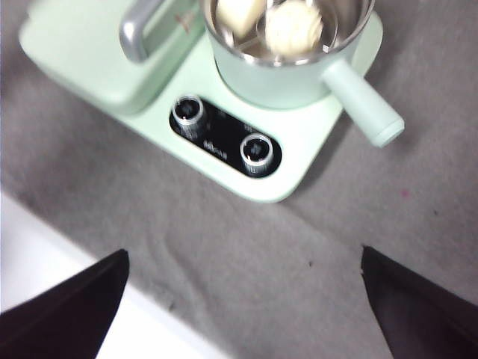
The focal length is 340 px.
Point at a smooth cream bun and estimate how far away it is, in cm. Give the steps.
Location: (239, 13)
Endpoints: (219, 19), (258, 19)
Size in the image = 258 − 219 = 39 px
Actual size ≈ 4.0 cm
Distance from the camera = focal length × actual size / size in the image = 340 × 4.0 / 39 = 34.9 cm
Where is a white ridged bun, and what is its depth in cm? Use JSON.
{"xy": [294, 25], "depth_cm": 31.9}
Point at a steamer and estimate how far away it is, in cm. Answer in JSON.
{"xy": [299, 78], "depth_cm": 30.4}
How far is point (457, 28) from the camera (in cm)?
44.1
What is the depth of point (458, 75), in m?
0.423
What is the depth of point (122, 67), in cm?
35.7
